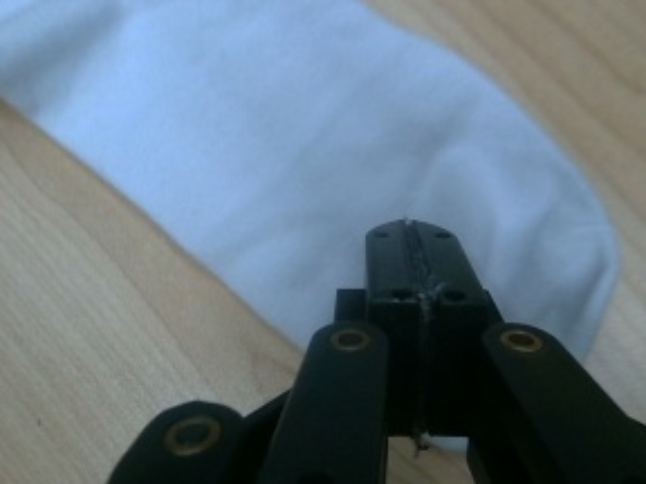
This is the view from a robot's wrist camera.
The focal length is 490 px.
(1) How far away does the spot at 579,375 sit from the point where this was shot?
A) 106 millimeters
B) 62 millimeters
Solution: B
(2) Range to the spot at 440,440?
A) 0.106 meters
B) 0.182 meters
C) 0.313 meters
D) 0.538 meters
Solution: A
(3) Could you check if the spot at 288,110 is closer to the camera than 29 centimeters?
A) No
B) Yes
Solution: B
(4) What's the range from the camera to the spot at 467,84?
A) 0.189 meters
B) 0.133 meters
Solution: B
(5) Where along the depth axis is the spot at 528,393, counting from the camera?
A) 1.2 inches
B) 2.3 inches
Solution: B
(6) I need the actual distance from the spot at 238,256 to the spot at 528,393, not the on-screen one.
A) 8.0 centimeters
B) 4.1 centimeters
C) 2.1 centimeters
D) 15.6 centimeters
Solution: A
